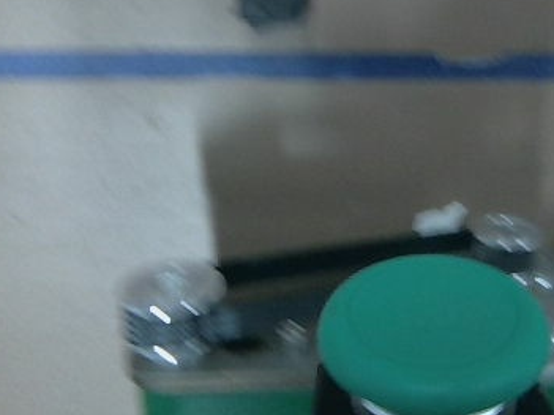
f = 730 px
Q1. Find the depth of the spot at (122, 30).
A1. Around 244mm.

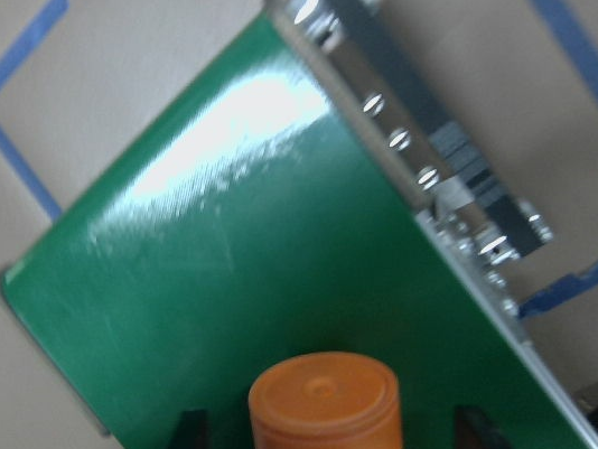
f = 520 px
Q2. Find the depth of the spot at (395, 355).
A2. Around 170mm.

